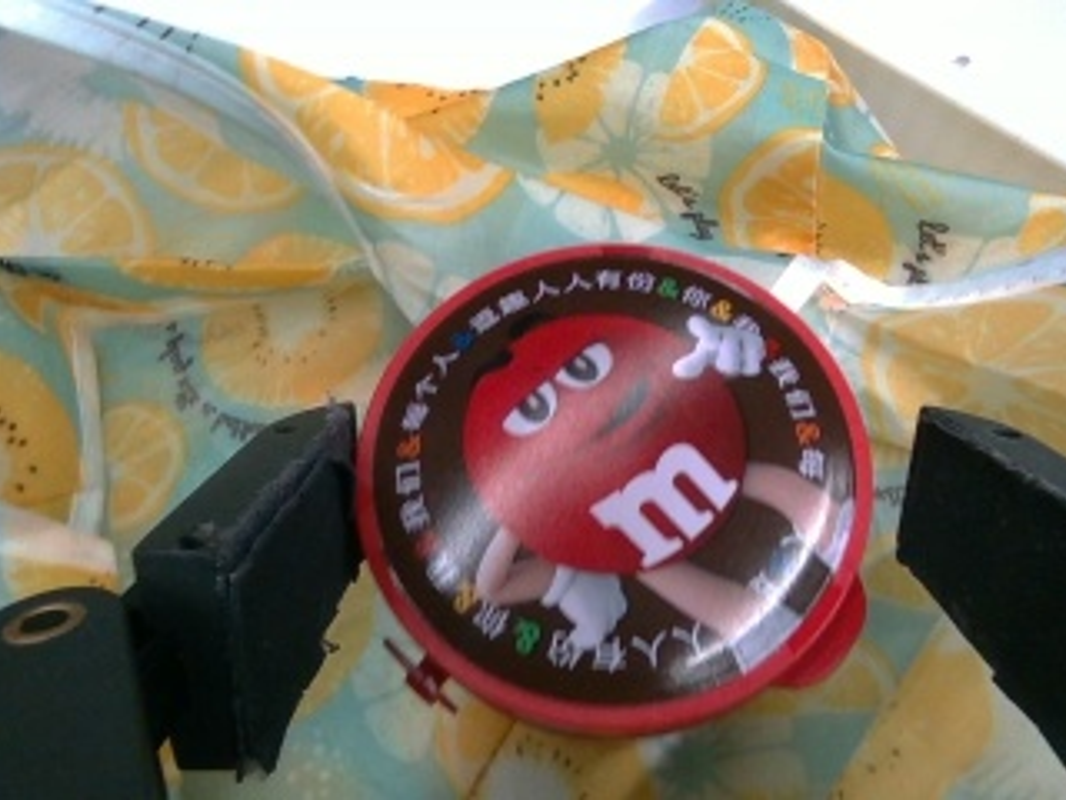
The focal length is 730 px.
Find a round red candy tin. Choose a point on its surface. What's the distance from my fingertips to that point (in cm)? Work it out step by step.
Where the fingertips would meet: at (631, 448), depth ≈ 11.4 cm
Round red candy tin: at (614, 491), depth ≈ 8.6 cm
Forward = object depth − fingertip depth = 8.6 − 11.4 = -2.8 cm
Right of the fingertips ≈ -0.4 cm
Down from the fingertips ≈ 0.3 cm
Straight-line distance = √(forward² + right² + down²) = √((-2.8)² + (-0.4)² + 0.3²) = 2.8 cm
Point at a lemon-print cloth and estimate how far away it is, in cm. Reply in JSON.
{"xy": [174, 221], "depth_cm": 18.1}
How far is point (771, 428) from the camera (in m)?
0.090
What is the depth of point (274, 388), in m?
0.178
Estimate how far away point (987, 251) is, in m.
0.151
